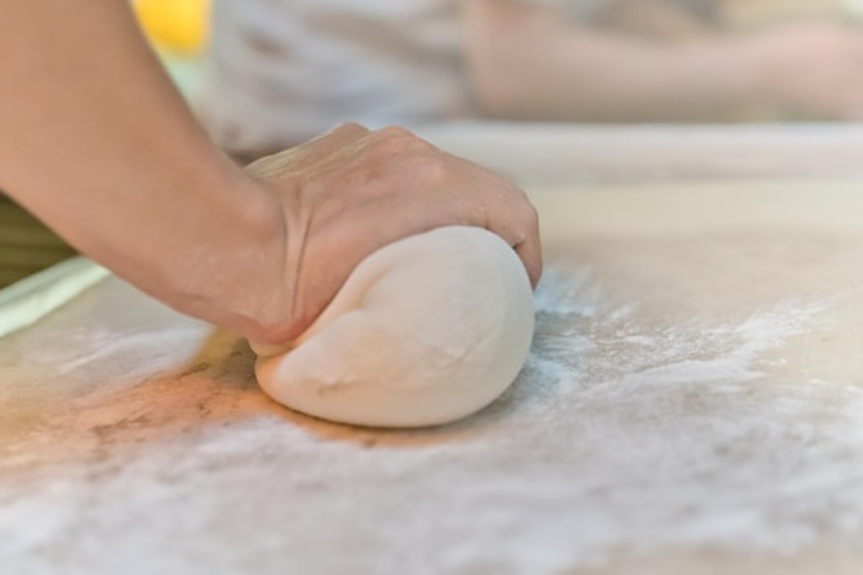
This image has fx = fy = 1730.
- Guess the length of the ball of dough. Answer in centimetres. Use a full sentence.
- In real life, the ball of dough is about 12.5 centimeters long.
